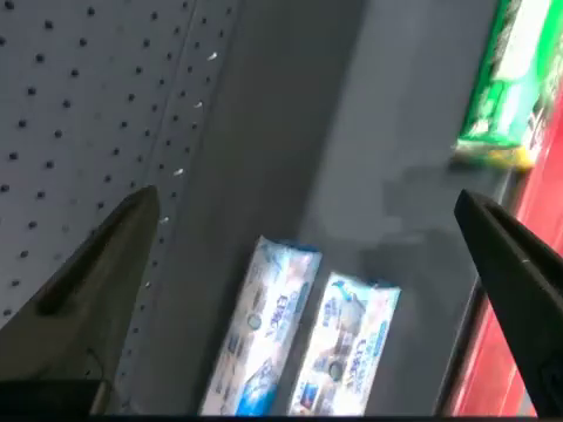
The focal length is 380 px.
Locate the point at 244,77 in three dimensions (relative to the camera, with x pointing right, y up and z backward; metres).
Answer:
(-0.039, 0.143, -0.414)

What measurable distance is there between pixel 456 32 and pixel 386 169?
0.105 m

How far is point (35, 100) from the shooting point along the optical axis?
1.004 feet

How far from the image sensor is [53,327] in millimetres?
73

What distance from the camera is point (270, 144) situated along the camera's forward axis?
373mm

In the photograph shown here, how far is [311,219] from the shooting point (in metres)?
0.326

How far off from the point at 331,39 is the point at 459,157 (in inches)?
6.48

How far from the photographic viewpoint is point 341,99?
12.74 inches

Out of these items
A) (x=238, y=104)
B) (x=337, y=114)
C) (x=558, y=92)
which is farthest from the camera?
(x=238, y=104)

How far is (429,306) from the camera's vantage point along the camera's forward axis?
24.9cm

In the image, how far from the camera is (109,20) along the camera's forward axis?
12.89 inches

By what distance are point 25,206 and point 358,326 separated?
28.4 centimetres

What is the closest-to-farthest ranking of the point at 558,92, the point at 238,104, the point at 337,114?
the point at 558,92 < the point at 337,114 < the point at 238,104

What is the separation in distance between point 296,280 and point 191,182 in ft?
0.613

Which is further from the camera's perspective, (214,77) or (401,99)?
(214,77)

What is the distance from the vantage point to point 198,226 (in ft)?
1.387

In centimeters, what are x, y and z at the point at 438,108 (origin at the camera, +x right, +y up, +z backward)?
(10.9, 7.1, -26.6)

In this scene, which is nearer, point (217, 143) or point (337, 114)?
point (337, 114)

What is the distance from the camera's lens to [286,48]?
377 millimetres

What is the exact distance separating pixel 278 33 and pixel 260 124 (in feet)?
0.310

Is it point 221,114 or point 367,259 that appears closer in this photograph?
point 367,259

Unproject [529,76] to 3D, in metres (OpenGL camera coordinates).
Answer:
(0.154, 0.083, -0.238)

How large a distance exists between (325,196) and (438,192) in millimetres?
92
